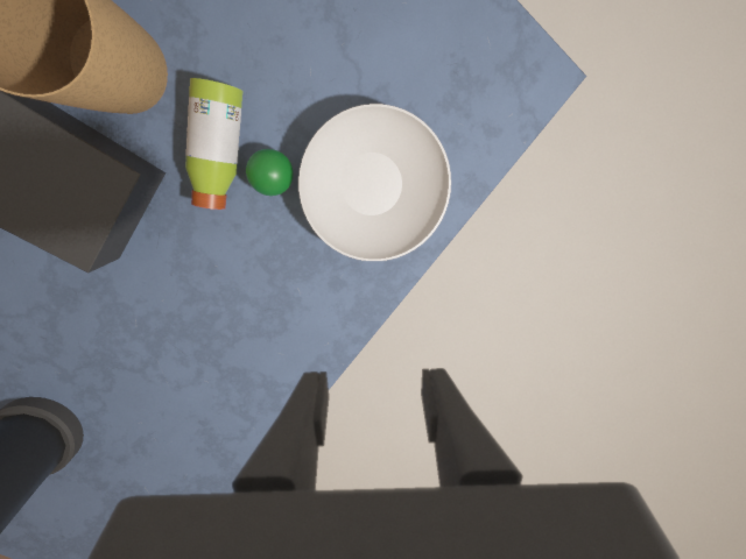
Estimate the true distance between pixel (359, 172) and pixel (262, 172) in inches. 4
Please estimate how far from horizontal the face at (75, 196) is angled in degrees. 0
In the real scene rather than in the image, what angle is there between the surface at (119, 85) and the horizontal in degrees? 89
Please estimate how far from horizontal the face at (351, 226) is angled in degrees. 38
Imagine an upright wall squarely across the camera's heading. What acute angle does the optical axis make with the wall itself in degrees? 18
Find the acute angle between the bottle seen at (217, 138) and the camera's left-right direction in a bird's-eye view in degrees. 80
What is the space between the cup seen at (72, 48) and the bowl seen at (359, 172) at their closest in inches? 5
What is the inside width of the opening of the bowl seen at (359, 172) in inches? 5
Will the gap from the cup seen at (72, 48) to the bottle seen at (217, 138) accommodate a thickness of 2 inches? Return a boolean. False
